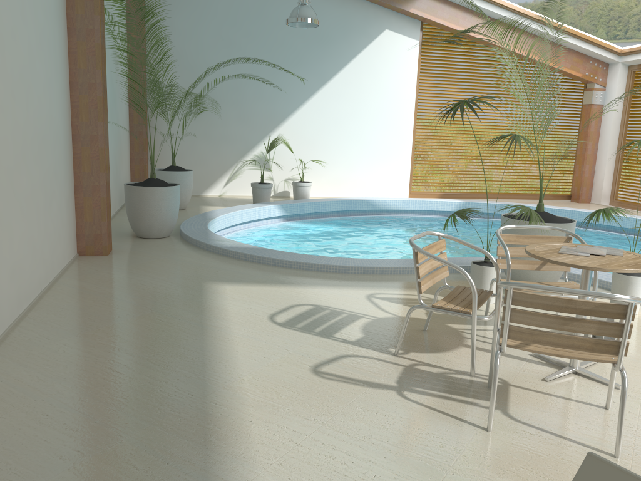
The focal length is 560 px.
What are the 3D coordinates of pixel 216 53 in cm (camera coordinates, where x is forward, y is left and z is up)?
(1063, 200, 358)

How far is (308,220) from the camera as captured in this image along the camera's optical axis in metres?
10.3

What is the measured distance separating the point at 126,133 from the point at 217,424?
8352 millimetres

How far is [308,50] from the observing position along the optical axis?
11.0 m

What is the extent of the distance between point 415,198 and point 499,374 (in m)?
8.42

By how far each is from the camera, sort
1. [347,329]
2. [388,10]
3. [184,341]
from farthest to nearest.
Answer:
[388,10] > [347,329] > [184,341]

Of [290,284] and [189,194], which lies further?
[189,194]

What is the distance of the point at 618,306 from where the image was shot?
2.41 meters

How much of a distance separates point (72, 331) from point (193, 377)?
3.65ft

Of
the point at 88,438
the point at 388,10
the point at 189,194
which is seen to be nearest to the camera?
the point at 88,438

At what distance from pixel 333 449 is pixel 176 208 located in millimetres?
4909

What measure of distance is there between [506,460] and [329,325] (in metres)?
1.76

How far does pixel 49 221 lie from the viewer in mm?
4637

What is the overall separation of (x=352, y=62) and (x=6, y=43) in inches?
331

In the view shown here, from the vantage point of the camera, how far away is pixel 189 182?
9072 millimetres

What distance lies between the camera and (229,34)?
1061 centimetres

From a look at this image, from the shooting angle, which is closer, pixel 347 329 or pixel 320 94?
pixel 347 329

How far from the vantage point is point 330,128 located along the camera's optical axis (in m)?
11.4

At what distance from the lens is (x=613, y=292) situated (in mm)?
4547

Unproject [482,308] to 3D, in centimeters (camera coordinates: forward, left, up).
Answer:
(451, -131, -55)

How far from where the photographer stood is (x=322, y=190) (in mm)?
11600

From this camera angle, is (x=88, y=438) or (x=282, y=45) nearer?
(x=88, y=438)

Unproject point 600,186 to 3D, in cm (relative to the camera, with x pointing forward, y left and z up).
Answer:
(1237, -624, 121)
